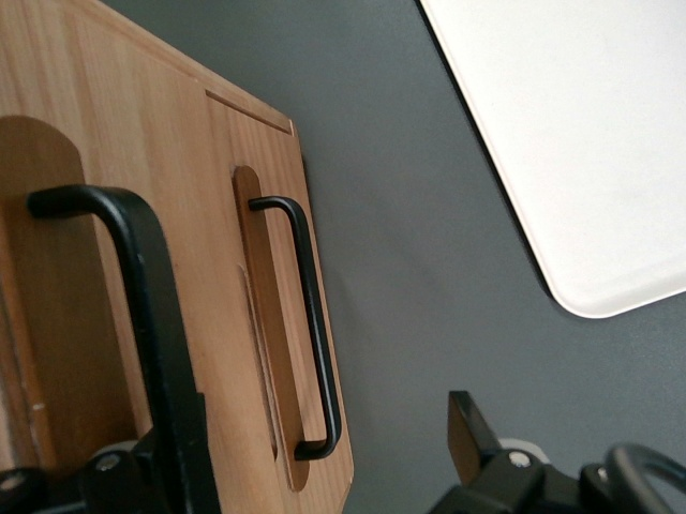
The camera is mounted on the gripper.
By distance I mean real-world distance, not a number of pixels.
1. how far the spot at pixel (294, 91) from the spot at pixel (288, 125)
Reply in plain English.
Around 38mm.
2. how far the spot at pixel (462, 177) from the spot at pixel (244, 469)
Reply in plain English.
Around 269mm.
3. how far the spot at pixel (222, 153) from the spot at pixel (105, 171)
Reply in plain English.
Around 93mm.
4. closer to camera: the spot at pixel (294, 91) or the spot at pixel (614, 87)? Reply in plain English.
the spot at pixel (614, 87)
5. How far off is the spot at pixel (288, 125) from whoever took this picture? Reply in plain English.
I'd estimate 359mm.
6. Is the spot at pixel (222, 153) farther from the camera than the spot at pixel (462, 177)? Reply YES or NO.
NO
